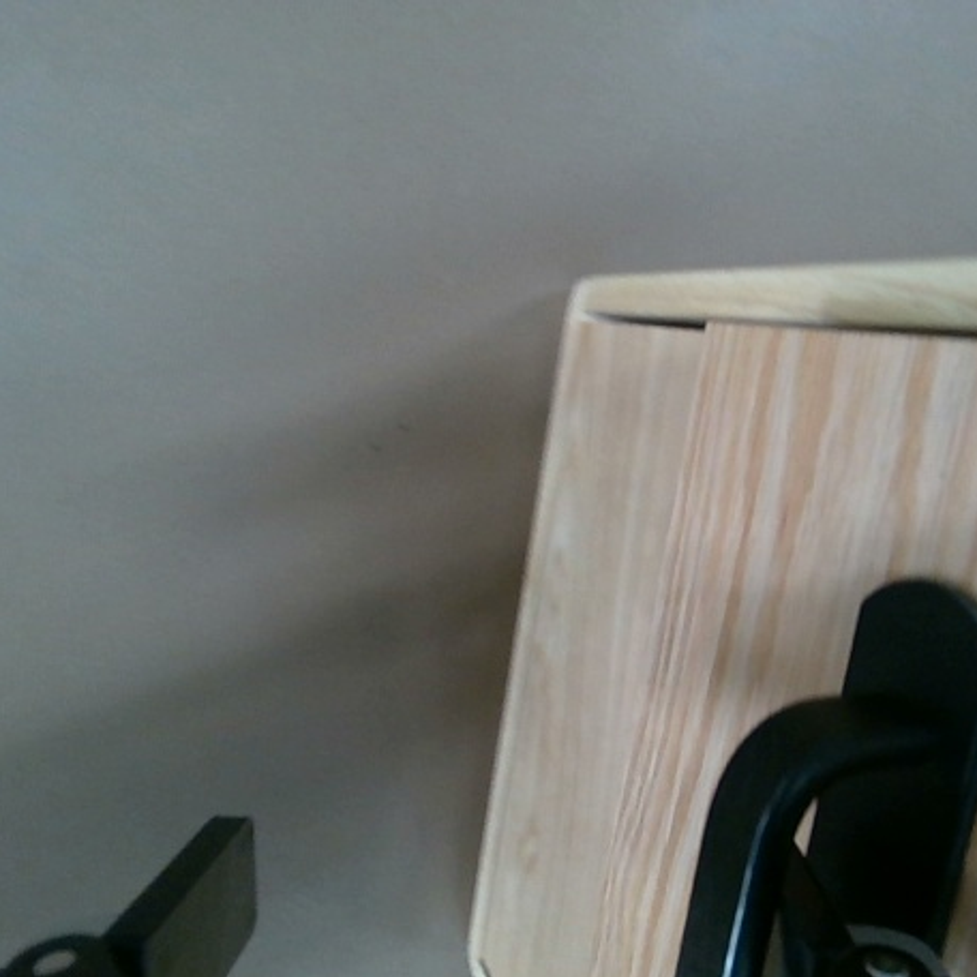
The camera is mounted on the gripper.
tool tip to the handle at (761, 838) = 57 mm
